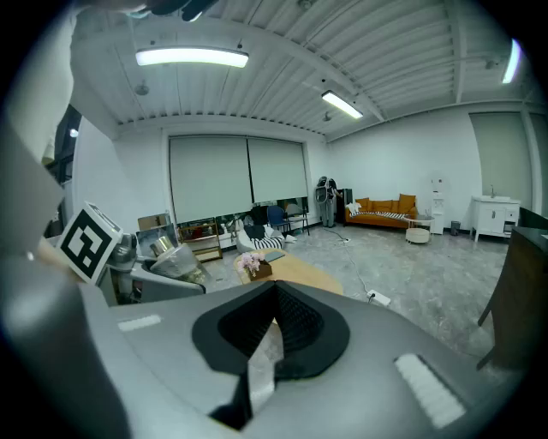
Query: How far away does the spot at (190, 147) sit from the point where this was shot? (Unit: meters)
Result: 2.112 m.
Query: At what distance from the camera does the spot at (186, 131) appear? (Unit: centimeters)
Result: 191.0 cm.
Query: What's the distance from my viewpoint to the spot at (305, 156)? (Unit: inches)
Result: 132.4 in.
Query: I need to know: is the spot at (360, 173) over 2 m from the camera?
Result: Yes.
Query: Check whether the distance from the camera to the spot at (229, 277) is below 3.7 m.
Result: Yes.
